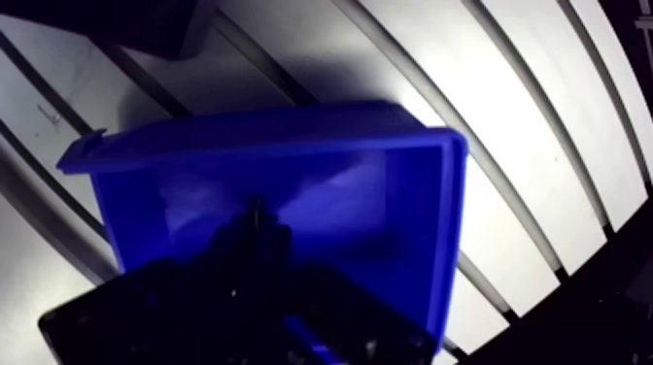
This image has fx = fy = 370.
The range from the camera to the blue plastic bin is 202 mm.
